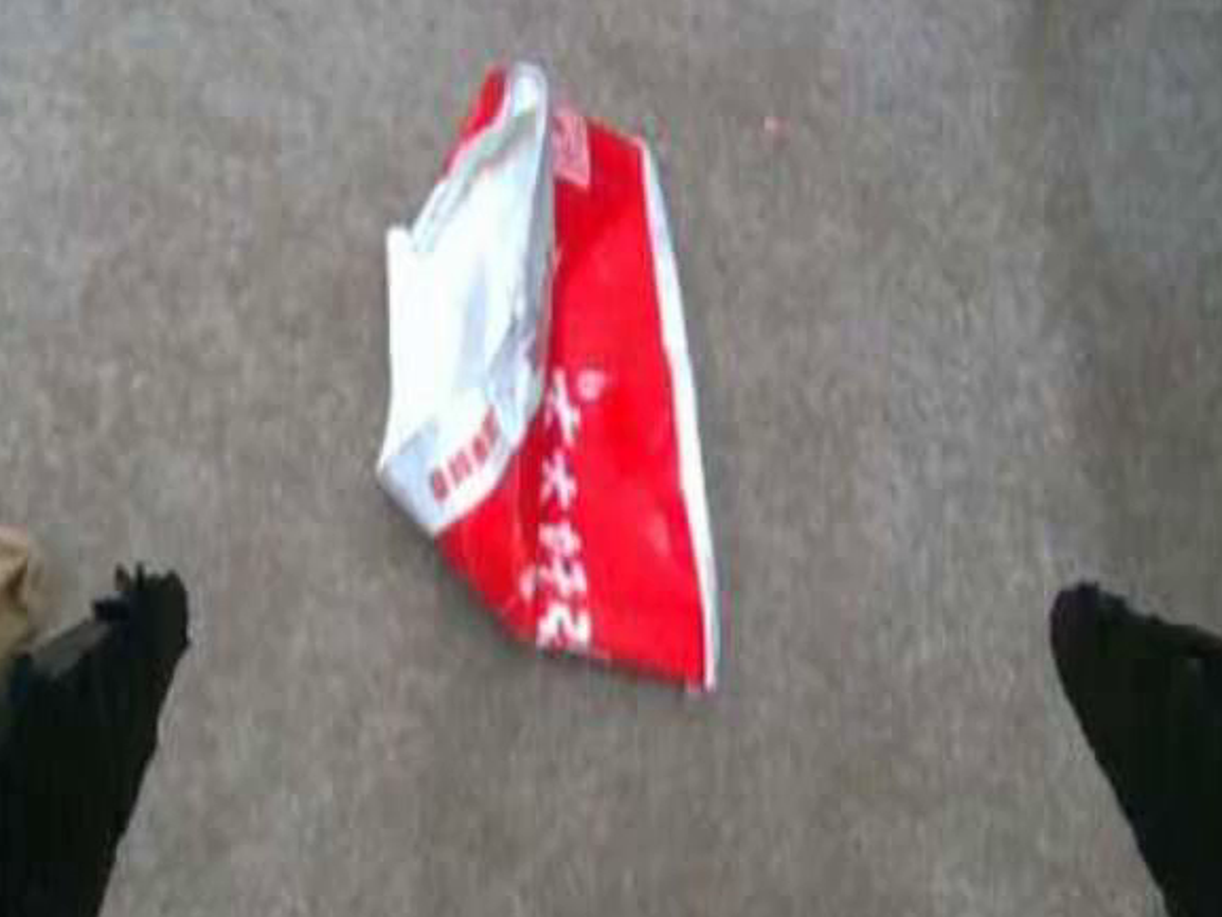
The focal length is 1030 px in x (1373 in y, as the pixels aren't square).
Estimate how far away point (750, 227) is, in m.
0.374
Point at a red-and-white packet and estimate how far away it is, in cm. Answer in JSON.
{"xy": [538, 452], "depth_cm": 28.8}
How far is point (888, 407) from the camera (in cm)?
34.8
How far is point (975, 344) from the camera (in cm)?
36.2
